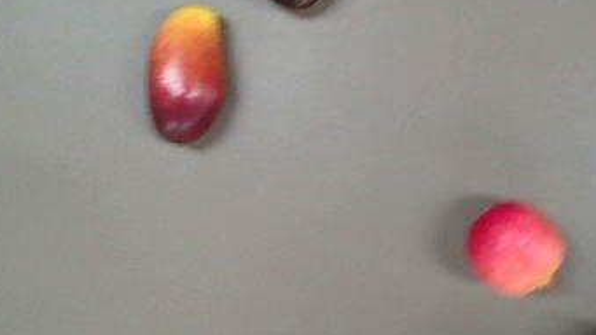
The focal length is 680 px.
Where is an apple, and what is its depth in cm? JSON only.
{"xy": [516, 250], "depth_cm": 54.4}
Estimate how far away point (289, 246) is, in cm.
62.5
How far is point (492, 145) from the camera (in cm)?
61.1
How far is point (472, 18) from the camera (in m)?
0.609
